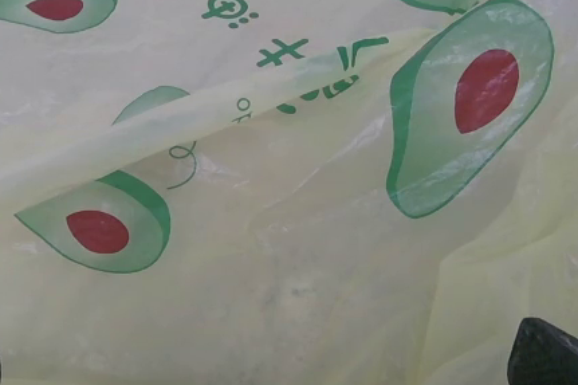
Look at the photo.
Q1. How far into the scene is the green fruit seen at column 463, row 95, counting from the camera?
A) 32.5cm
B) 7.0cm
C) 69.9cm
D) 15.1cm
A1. D)

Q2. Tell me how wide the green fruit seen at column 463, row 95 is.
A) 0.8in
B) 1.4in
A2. B)

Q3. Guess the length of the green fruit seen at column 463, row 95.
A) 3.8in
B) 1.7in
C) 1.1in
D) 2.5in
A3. D)

